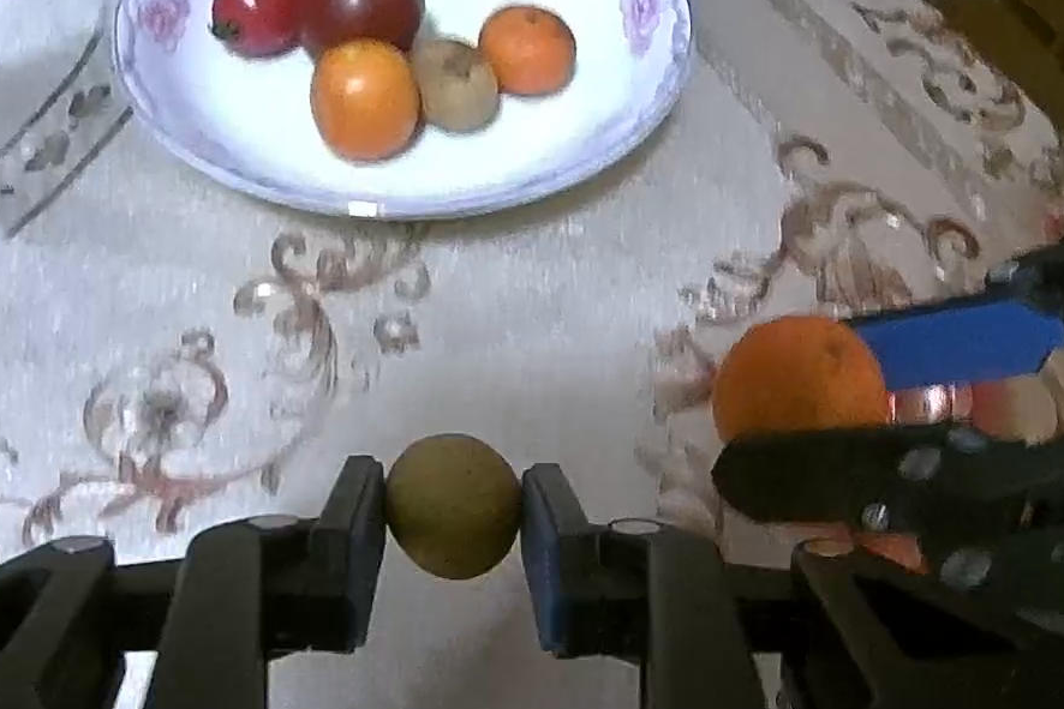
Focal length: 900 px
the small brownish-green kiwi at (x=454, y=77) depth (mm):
256
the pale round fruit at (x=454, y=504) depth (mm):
137
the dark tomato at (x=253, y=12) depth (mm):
271
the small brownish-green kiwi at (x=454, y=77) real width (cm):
2
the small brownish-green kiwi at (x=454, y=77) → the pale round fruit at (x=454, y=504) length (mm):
151
